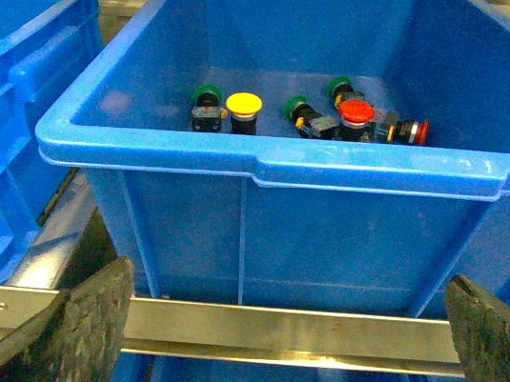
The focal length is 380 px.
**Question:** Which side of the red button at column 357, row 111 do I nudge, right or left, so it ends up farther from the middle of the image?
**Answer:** left

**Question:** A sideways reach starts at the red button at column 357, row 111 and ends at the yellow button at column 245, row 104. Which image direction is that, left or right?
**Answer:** left

